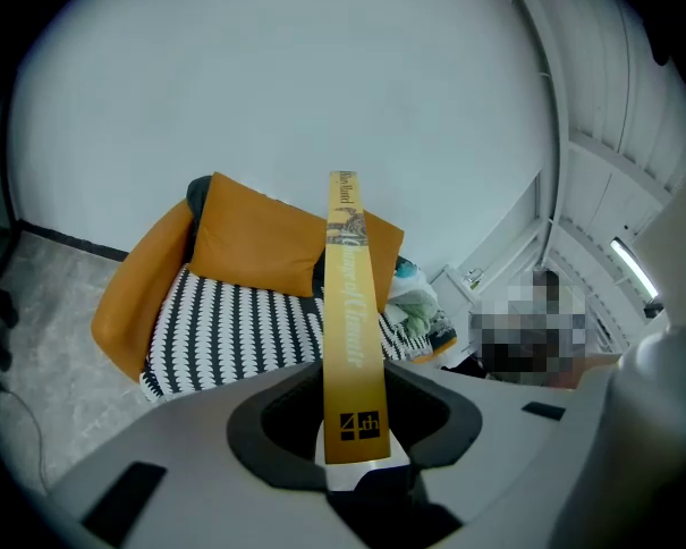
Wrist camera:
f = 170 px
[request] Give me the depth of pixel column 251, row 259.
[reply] 56.4 centimeters
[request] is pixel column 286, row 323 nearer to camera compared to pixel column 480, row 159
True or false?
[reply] true
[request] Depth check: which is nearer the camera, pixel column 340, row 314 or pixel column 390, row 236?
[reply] pixel column 340, row 314
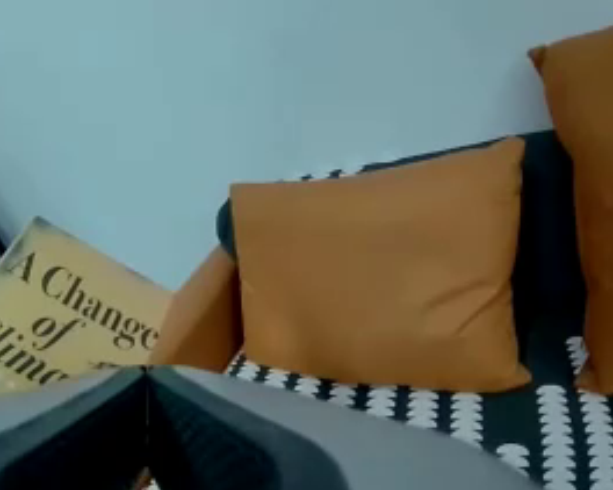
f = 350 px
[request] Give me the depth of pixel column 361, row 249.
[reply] 56.5 centimeters
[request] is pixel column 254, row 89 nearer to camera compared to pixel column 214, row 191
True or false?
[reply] true
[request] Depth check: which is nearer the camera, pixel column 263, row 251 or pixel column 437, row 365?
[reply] pixel column 437, row 365
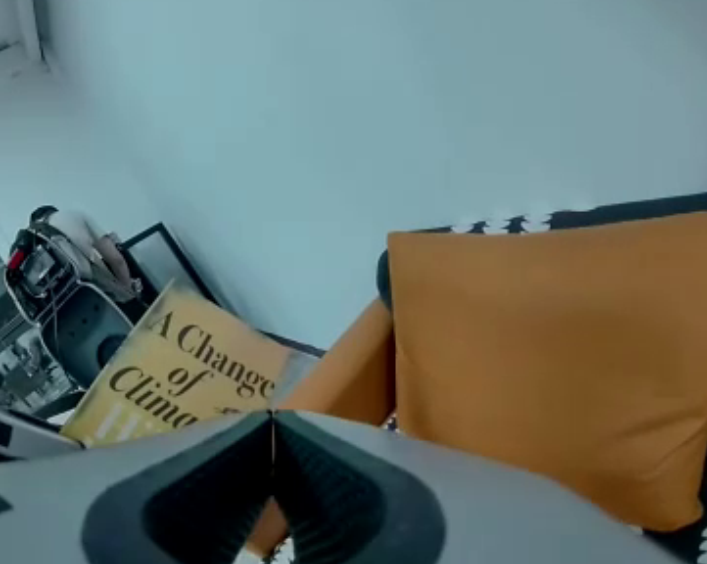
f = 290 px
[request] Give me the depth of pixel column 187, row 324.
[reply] 27.1 centimeters
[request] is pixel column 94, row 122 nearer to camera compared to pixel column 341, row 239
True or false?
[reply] false
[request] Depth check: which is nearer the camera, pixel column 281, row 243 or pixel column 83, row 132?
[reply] pixel column 281, row 243
